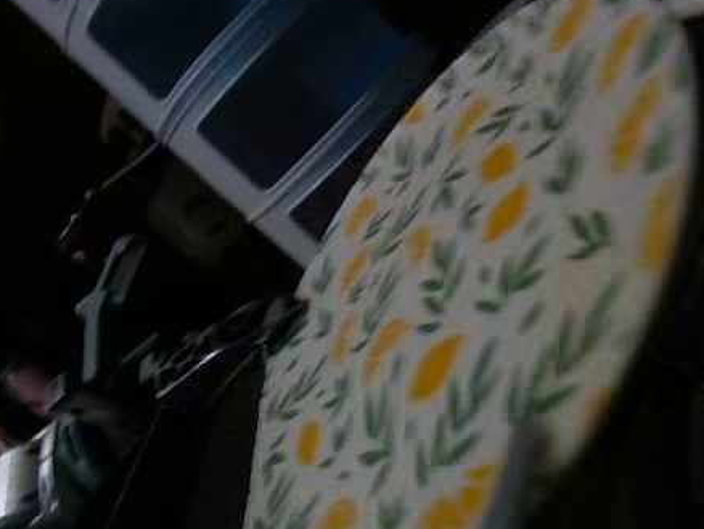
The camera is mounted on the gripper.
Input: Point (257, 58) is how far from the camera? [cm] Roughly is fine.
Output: 52 centimeters
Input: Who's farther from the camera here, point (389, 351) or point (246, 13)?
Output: point (246, 13)
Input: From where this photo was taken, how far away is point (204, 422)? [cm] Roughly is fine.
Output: 9 centimeters
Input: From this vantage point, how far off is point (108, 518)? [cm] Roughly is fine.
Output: 7 centimeters
